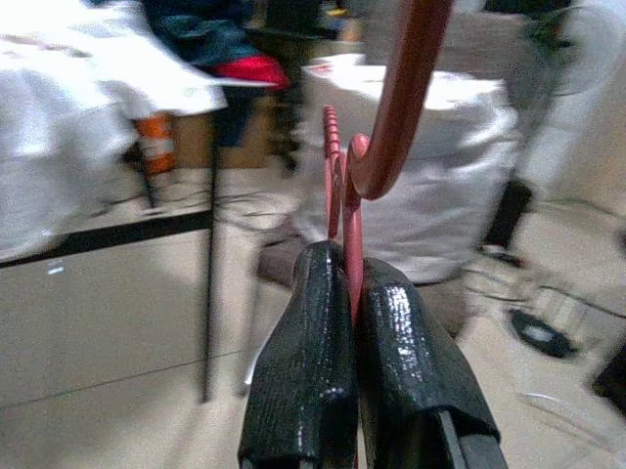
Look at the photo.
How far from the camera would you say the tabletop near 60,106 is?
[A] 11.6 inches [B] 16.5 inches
B
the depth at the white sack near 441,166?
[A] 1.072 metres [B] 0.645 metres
B
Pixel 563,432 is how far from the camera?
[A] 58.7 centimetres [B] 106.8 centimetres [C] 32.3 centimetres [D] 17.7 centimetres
B
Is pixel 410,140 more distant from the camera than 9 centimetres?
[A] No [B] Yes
A
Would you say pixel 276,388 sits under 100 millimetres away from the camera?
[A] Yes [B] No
A
